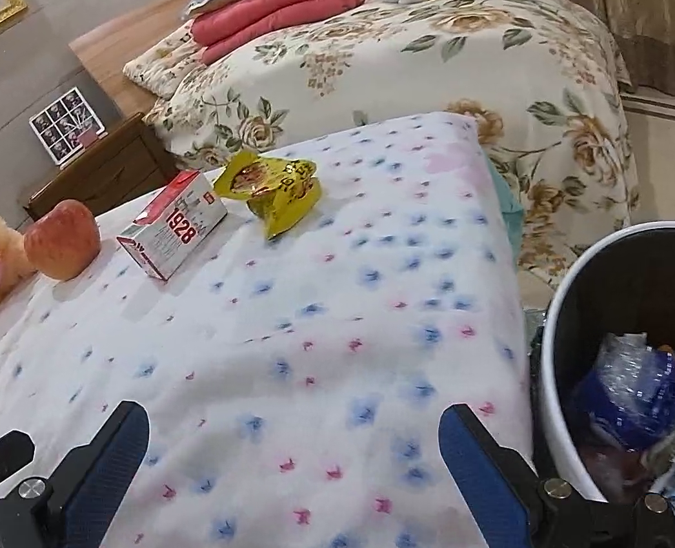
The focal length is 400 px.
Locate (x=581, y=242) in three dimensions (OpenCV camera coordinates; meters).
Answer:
(0.483, -0.067, 0.675)

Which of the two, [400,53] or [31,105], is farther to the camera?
[31,105]

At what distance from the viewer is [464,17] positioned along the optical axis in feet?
2.199

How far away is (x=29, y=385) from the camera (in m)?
0.254

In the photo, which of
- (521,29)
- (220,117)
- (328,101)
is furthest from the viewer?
(220,117)

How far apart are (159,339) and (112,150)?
1266 millimetres

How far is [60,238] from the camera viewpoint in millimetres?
338

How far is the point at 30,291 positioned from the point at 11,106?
1.341 metres

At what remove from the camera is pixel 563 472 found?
13.1 centimetres

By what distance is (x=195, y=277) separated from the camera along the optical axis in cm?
27.9

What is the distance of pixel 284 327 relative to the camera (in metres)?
0.209

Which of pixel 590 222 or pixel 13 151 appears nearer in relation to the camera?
pixel 590 222

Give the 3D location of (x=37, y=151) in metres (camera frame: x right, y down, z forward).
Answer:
(-1.213, -0.537, 1.236)

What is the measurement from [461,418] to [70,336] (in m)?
0.324

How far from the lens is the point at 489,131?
68.9 cm

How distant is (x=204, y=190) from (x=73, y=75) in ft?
5.301

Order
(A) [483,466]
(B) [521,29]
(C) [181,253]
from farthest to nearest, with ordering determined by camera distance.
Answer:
(B) [521,29] > (C) [181,253] > (A) [483,466]

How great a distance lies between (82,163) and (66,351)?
115.6 cm

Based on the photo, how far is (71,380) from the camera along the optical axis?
0.786 ft

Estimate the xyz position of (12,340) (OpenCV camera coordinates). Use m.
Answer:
(-0.357, 0.069, 0.327)

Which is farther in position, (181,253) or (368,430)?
(181,253)

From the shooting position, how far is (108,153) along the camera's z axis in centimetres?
118.7

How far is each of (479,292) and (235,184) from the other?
184mm
